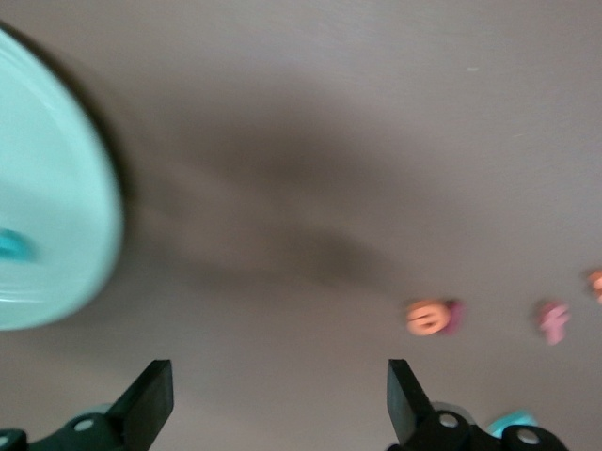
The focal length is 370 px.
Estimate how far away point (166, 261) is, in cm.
24.6
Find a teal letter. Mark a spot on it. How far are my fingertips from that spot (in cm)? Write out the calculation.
Where the fingertips would meet: at (281, 367), depth ≈ 16.4 cm
Teal letter: at (14, 246), depth ≈ 23.3 cm
Ahead = object depth − fingertip depth = 23.3 − 16.4 = 6.9 cm
Right of the fingertips ≈ -17.6 cm
Down from the fingertips ≈ -5.1 cm
Straight-line distance = √(ahead² + right² + down²) = √(6.9² + (-17.6)² + (-5.1)²) = 19.6 cm
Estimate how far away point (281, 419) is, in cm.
31.0
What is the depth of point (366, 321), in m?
0.267
